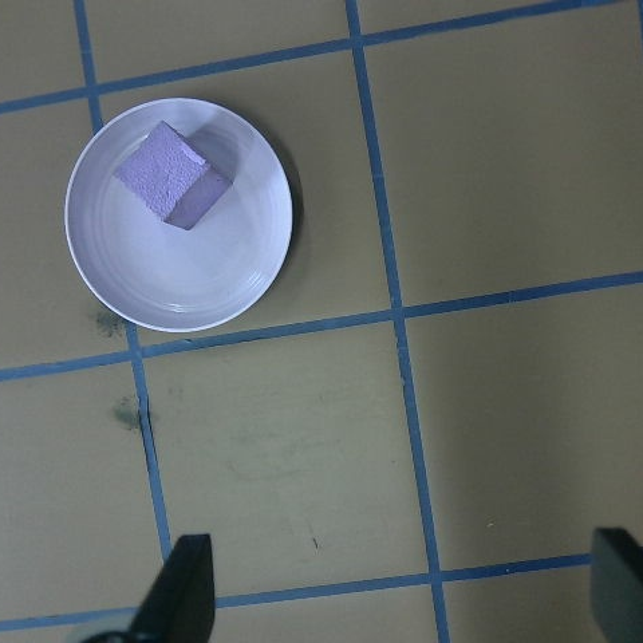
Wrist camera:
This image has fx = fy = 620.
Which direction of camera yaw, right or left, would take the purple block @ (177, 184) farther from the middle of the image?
Right
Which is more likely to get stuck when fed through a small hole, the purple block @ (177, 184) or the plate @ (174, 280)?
The plate
